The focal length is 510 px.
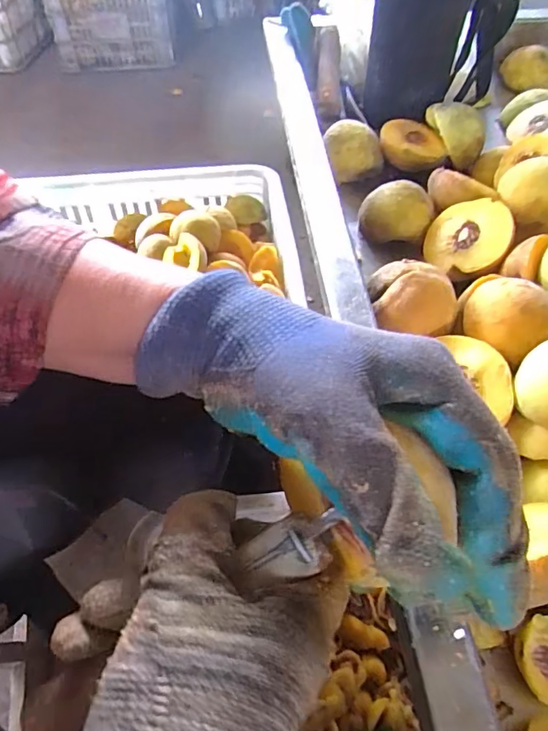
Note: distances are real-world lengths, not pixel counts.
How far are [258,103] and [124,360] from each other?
1.491 m

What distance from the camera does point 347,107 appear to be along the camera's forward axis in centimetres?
52.5

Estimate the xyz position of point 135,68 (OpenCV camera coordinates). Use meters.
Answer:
(-0.418, -0.895, 1.529)

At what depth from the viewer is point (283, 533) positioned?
17.3cm

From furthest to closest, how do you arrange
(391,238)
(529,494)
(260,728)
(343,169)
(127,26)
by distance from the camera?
(127,26) > (343,169) > (391,238) > (529,494) > (260,728)

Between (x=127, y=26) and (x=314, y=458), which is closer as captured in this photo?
(x=314, y=458)

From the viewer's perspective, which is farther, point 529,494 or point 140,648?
point 529,494

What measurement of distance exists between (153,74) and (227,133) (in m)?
0.279

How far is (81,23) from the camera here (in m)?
1.400

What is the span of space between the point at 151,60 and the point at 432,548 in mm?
1718

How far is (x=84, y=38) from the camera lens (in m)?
1.438

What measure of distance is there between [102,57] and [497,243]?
1536mm

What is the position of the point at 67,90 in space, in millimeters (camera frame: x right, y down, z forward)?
(-647, -860, 1591)

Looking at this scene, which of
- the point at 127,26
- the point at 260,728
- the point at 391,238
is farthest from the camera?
the point at 127,26

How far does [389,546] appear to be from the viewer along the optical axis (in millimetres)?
137

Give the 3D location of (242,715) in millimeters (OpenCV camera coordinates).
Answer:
(-8, 92, 134)

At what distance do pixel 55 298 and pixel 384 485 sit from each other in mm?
144

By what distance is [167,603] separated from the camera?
14.9 centimetres

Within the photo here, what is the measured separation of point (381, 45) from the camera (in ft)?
1.533

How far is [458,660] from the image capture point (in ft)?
0.684

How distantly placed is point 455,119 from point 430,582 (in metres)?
0.460

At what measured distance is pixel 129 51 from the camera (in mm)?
1485
